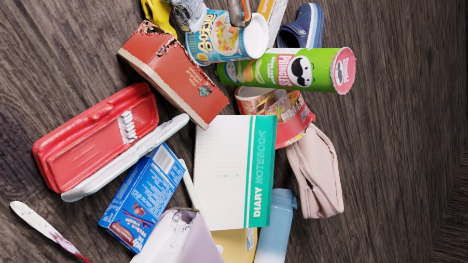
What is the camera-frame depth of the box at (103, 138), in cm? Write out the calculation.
Edges: (39, 172), (155, 98)
Actual size parallel to the image plane ≈ 18.0 cm
Size in pixels = √((155 − 39)² + (172 − 98)²) = 138 px
Focal length ≈ 480 px
Depth = focal length × actual size / size in pixels = 480 × 18.0 / 138 = 62.6 cm
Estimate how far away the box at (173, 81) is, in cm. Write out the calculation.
Edges: (132, 33), (219, 113)
Actual size parallel to the image plane ≈ 17.1 cm
Size in pixels = √((219 − 132)² + (113 − 33)²) = 118 px
Depth = focal length × actual size / size in pixels = 480 × 17.1 / 118 = 69.6 cm
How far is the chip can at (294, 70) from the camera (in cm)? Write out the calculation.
Edges: (216, 69), (356, 69)
Actual size parallel to the image plane ≈ 23.2 cm
Size in pixels = 356 − 216 = 140 px
Depth = focal length × actual size / size in pixels = 480 × 23.2 / 140 = 79.5 cm
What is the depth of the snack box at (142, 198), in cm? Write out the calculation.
Edges: (172, 151), (117, 240)
Actual size parallel to the image plane ≈ 15.8 cm
Size in pixels = √((172 − 117)² + (240 − 151)²) = 105 px
Depth = focal length × actual size / size in pixels = 480 × 15.8 / 105 = 72.2 cm
